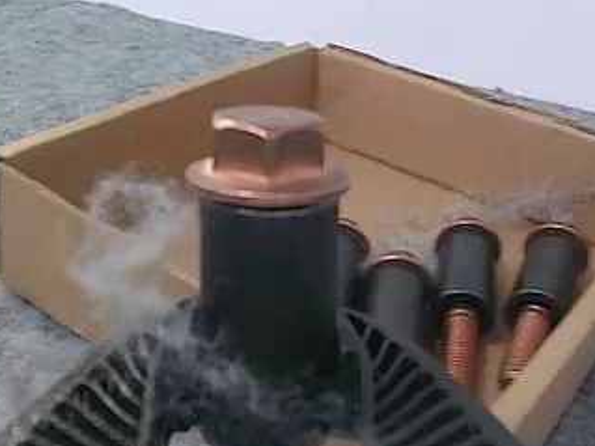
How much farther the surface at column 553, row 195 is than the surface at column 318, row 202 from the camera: 0.185 meters.
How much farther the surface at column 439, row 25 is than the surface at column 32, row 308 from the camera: 0.169 meters.
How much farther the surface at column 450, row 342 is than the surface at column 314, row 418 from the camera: 0.119 meters.
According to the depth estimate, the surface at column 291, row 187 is 0.105 meters from the camera.
